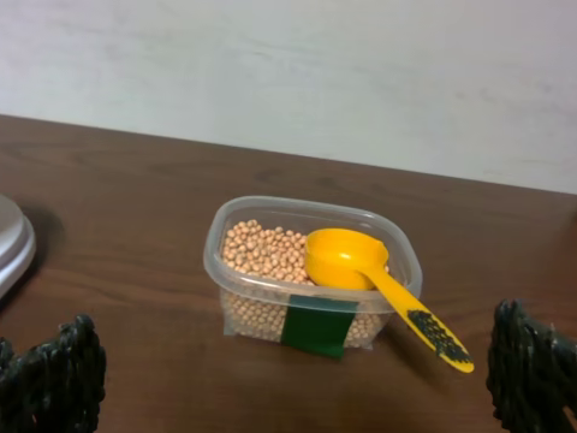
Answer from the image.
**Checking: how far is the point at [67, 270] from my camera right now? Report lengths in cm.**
33.1 cm

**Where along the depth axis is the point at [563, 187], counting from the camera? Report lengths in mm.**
677 mm

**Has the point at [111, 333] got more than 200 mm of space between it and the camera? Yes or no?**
yes

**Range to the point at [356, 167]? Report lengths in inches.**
24.2 in

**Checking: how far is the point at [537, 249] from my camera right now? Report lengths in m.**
0.487 m

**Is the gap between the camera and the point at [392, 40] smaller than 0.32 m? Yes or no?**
no

